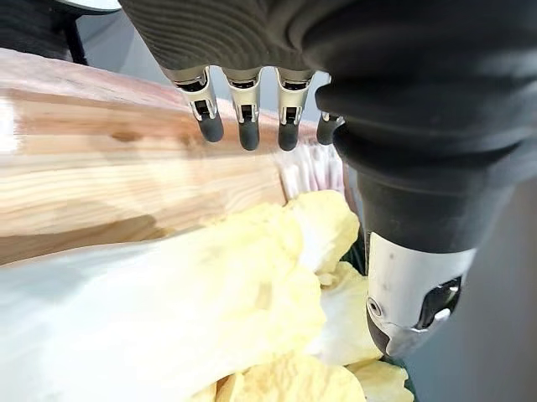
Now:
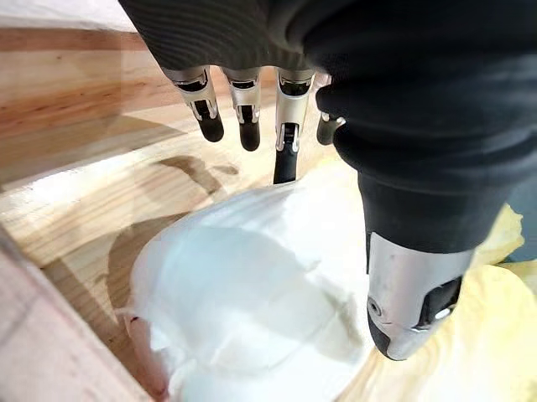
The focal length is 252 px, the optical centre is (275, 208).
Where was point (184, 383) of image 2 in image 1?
out of view
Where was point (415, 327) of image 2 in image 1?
on the gripper
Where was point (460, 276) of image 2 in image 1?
on the gripper
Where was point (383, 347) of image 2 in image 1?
on the gripper
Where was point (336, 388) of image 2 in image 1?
out of view
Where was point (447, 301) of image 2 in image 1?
on the gripper
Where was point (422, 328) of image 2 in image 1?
on the gripper
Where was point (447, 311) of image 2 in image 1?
on the gripper
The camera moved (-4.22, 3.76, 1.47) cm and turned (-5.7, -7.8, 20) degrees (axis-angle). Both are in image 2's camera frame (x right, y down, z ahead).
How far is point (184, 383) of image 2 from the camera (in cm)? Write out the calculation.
In image 1: out of view, so can't triangulate
Estimated depth ~ 11.0 cm
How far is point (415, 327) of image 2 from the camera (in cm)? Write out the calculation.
In image 1: it moves with the camera, so can't triangulate
Estimated depth ~ 8.2 cm
